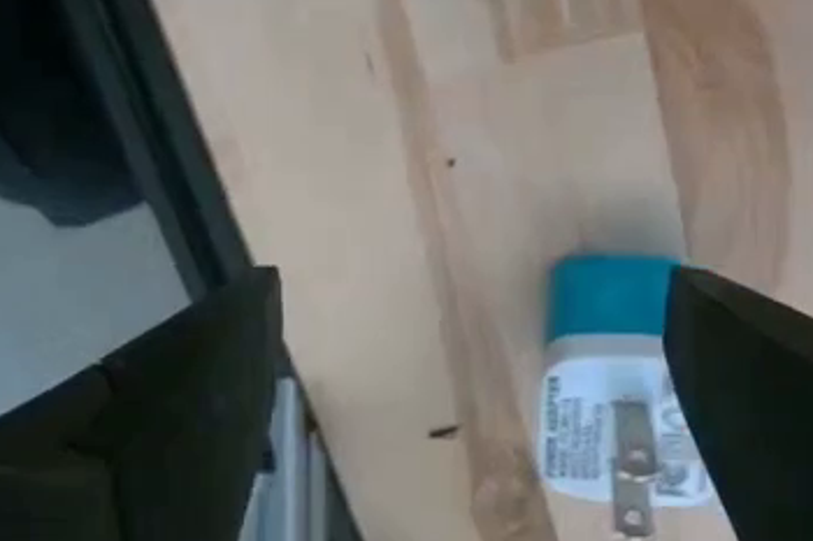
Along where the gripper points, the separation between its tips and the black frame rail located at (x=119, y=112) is 6.9 cm.
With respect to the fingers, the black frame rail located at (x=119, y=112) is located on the left.
